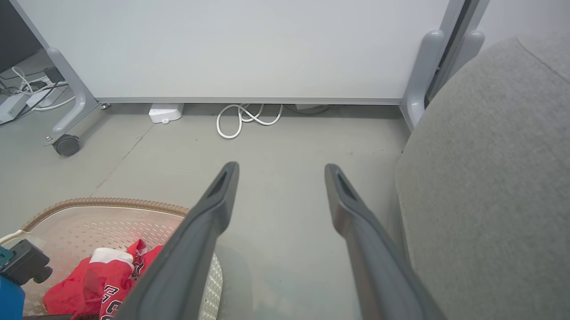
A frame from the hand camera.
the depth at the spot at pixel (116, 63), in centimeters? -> approx. 57.1 centimeters
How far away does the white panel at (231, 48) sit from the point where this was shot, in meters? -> approx. 0.505 meters
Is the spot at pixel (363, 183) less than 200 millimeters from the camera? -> no
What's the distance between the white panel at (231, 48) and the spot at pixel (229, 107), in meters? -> approx. 0.225 meters
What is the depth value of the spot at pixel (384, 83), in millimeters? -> approx. 521 millimeters
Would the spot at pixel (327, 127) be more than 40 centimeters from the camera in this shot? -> yes
